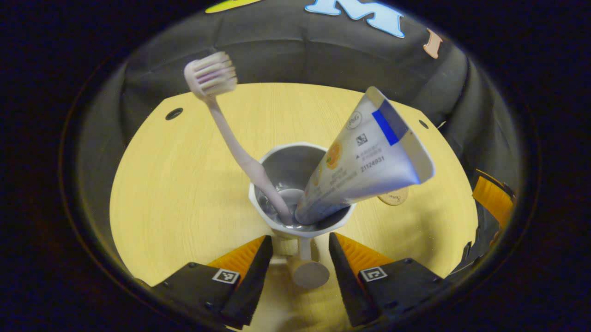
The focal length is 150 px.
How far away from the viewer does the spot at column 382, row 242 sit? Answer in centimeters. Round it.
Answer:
Roughly 18 centimeters from the viewpoint.
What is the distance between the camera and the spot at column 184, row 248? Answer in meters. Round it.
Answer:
The spot at column 184, row 248 sits about 0.15 meters away.
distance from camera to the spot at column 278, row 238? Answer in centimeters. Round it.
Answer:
Depth: 18 centimeters.
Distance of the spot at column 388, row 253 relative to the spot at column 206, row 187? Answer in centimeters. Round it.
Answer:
Best guess: 33 centimeters.
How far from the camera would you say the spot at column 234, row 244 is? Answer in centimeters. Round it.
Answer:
Roughly 17 centimeters.
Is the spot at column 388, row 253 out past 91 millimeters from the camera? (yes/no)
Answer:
yes
